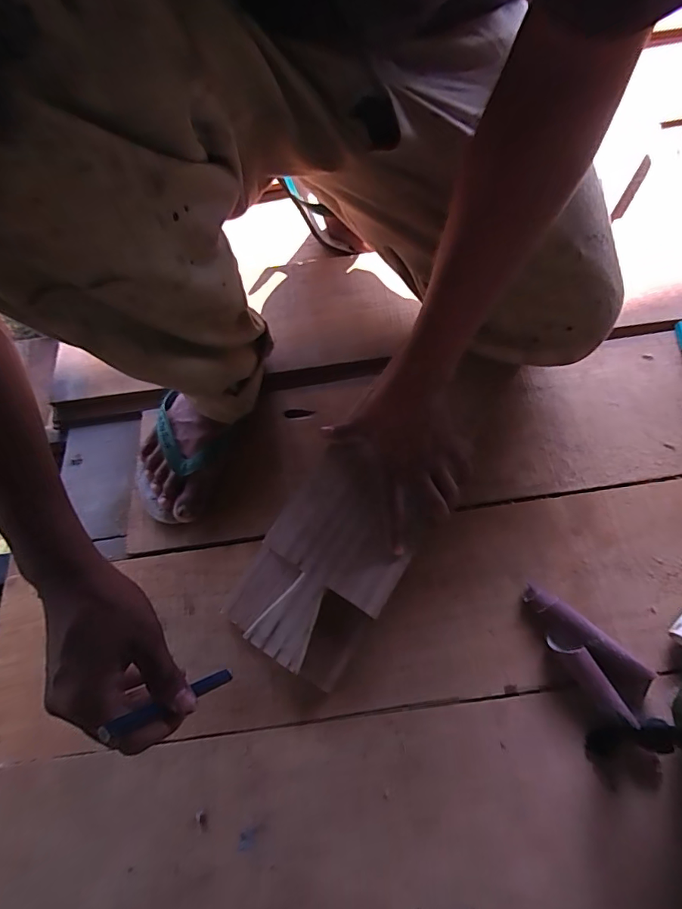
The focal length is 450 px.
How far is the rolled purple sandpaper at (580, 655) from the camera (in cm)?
44.3
